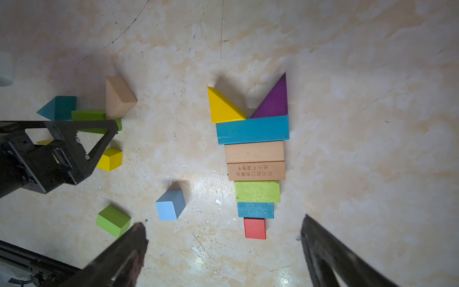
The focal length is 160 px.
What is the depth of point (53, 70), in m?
0.272
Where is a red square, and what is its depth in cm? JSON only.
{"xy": [254, 224], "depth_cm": 23.1}
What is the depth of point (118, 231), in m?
0.285
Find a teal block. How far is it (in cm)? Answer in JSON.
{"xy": [265, 129], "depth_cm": 19.9}
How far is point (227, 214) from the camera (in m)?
0.255
